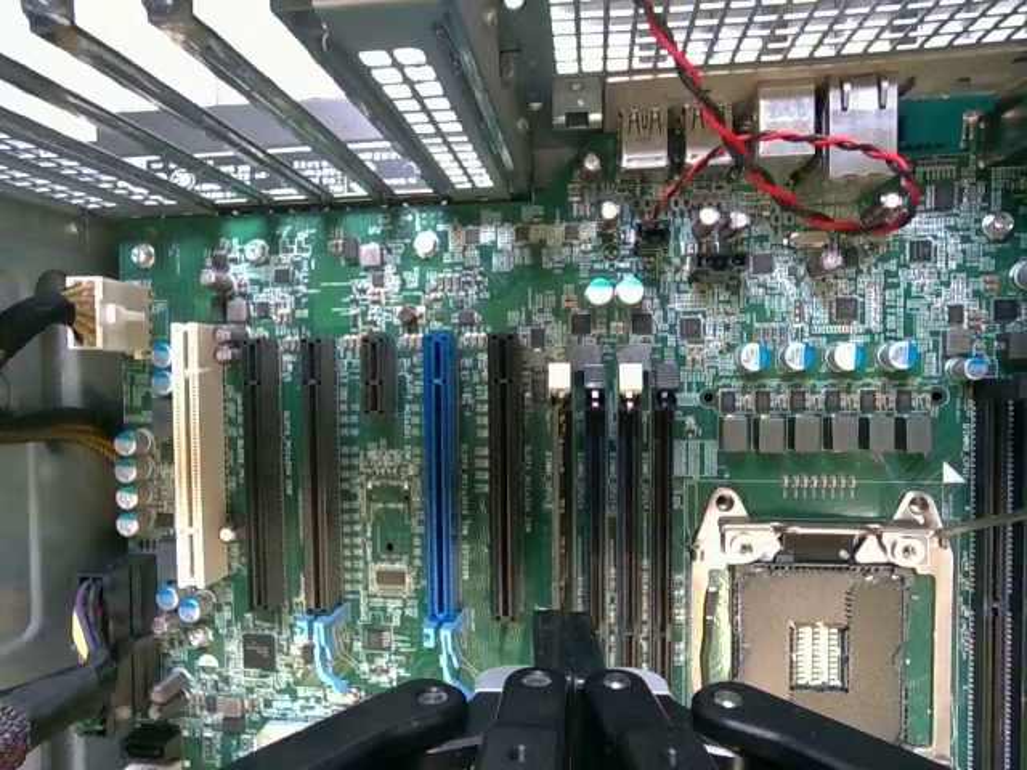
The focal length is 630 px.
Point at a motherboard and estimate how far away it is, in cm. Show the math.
Pixel: (422, 425)
Opposite edges: (124, 436), (1011, 434)
Size in the image = sqrt((1011 - 124)^2 + (436 - 434)^2) = 887 px
True size: about 27.8 cm
Distance = focal length * true size / size in the image = 630 * 27.8 / 887 = 19.7 cm
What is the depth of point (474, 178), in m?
0.18
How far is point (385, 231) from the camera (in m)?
0.21
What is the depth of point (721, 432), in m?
0.19
